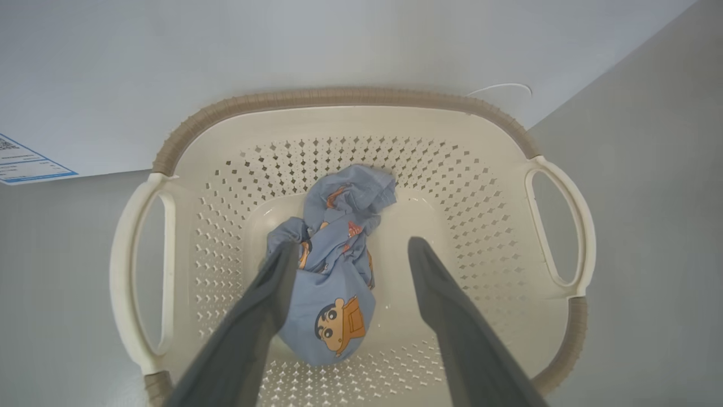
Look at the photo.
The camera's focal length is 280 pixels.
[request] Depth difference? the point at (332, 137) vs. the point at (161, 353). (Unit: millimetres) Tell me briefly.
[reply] My estimate is 103 millimeters.
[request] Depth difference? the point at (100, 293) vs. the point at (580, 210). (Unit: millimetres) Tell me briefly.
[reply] My estimate is 56 millimeters.
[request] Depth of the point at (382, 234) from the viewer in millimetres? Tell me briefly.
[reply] I'd say 325 millimeters.
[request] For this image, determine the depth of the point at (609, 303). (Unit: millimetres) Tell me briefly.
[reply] Its depth is about 347 millimeters.
